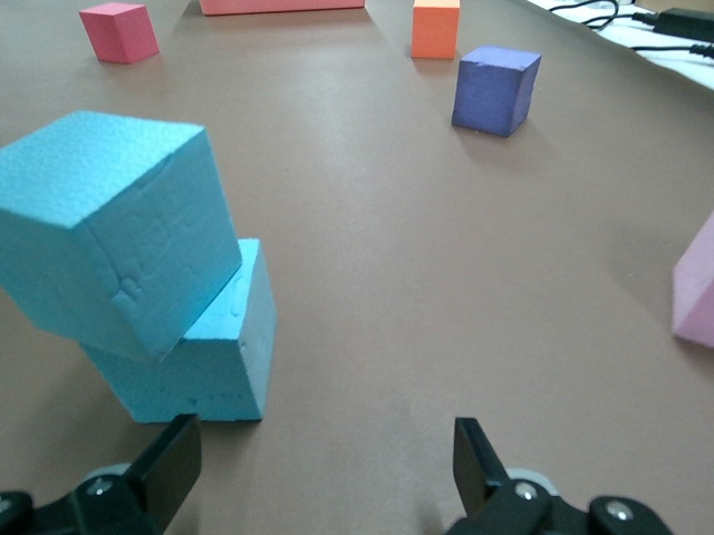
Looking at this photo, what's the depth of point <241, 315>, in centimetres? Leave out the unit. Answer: 16.9
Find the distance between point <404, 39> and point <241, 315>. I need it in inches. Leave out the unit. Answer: 25.2
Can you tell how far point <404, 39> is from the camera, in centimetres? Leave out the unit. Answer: 67.2
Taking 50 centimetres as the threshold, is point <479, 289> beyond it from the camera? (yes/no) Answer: No
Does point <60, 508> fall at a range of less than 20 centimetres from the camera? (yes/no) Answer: Yes
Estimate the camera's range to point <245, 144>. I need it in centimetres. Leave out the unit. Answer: 41.3
